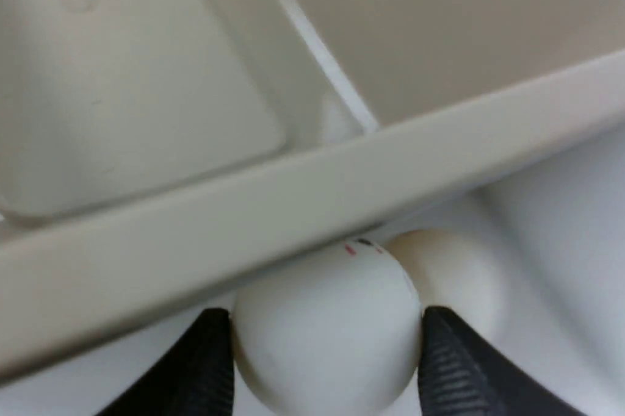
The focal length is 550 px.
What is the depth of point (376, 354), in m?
0.102
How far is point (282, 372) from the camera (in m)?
0.100
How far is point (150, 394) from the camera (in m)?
0.081
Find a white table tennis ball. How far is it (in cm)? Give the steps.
Position in the image: (327, 317)
Opposite edges: (234, 331), (419, 325)
Size in pixels = sqrt((419 - 234)^2 + (331 - 325)^2) = 185 px
Physical size: about 3.6 cm
Depth = focal length * physical size / size in pixels = 550 * 3.6 / 185 = 10.7 cm
